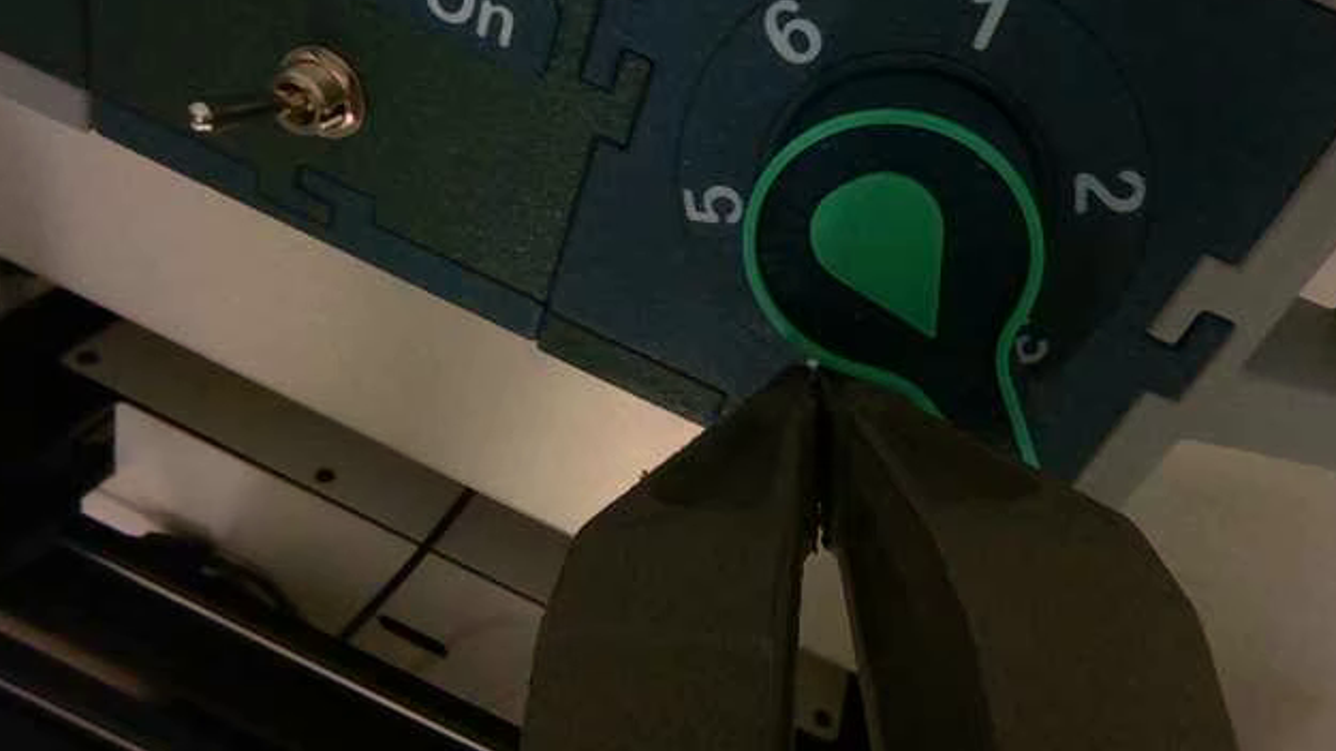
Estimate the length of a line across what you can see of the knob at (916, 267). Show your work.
Physical span ≈ 4.1 cm
Edge pixels: (745, 257), (1044, 276)
Span in the image = √((1044 − 745)² + (276 − 257)²) = 300 px
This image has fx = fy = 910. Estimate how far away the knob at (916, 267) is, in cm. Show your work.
Distance from the camera = focal length × physical span ÷ span in the image = 910 × 4.1 ÷ 300 = 12.4 cm
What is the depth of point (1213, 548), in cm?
26.2
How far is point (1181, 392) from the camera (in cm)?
14.6
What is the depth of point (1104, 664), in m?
0.067
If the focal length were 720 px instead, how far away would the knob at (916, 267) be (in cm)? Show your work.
Distance from the camera = focal length × physical span ÷ span in the image = 720 × 4.1 ÷ 300 = 9.8 cm
